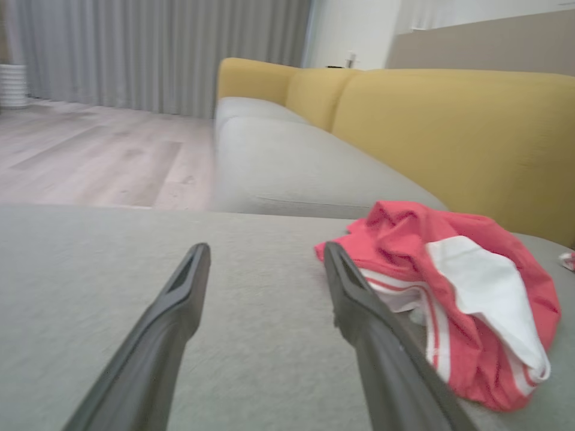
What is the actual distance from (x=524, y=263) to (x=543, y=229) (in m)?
0.541

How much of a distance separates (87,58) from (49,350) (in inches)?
146.92

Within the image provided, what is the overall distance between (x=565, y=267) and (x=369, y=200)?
0.347 m

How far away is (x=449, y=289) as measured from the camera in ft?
0.731

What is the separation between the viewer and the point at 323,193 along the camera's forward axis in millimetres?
659

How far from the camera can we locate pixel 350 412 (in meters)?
0.176

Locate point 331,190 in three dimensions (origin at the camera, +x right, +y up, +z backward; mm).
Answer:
(99, 57, -676)

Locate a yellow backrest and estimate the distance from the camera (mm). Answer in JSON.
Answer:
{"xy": [480, 131], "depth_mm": 761}

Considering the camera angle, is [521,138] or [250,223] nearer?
[250,223]

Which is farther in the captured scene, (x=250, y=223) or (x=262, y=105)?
(x=262, y=105)

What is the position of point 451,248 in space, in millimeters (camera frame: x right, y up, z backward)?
(139, -29, -257)

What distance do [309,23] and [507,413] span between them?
379.9 centimetres

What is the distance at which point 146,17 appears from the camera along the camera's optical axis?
9.449ft

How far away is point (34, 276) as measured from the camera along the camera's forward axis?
224 millimetres

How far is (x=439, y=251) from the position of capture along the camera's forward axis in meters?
0.246

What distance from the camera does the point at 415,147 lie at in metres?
0.980

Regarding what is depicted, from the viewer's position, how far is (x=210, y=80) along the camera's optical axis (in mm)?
3265

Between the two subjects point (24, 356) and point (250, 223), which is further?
point (250, 223)
